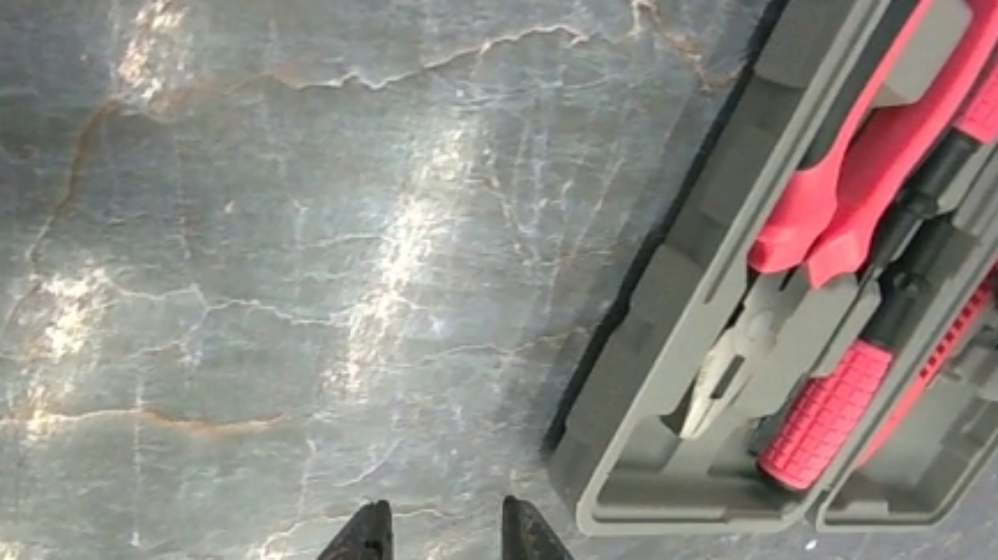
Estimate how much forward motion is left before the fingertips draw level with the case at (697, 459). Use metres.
That'd be 0.091m.
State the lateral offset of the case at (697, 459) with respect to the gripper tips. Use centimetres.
7.9cm to the right.
